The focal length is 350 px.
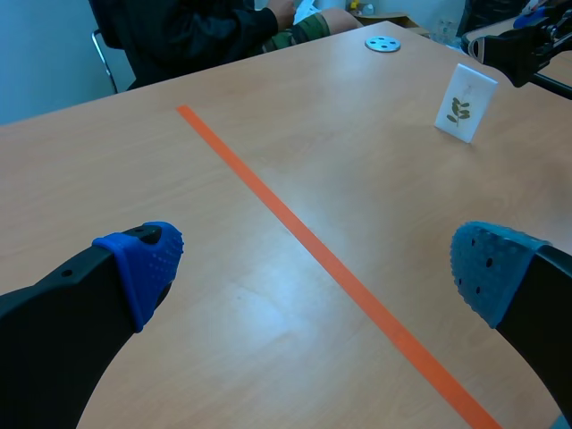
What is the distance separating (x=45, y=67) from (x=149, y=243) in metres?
1.095

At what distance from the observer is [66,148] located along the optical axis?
1.532 ft

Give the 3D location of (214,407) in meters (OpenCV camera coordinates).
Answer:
(-0.058, 0.146, 0.273)

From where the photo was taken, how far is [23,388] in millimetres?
61

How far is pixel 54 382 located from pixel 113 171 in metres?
0.426

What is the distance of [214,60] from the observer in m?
0.801

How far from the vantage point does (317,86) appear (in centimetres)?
59.4

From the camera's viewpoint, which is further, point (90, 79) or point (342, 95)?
point (90, 79)

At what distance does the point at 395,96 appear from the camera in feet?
1.922

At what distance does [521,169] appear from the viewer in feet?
1.562

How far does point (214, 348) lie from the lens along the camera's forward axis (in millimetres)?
303

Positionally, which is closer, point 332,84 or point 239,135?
point 239,135

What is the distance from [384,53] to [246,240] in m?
0.530

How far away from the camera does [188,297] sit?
0.334m

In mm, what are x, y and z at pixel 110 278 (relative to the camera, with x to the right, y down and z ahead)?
(-42, 13, 82)

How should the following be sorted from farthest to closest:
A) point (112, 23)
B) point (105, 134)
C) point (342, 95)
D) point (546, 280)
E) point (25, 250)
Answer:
point (112, 23) → point (342, 95) → point (105, 134) → point (25, 250) → point (546, 280)

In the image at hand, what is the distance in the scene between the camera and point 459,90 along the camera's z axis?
48.4 centimetres

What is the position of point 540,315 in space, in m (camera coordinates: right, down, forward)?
(0.059, 0.022, 0.082)

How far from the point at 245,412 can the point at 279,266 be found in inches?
5.40

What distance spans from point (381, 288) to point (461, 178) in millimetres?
215

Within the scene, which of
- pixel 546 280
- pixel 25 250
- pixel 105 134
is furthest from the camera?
pixel 105 134

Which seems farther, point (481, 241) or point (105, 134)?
point (105, 134)

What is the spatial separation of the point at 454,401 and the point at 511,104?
1.708 feet
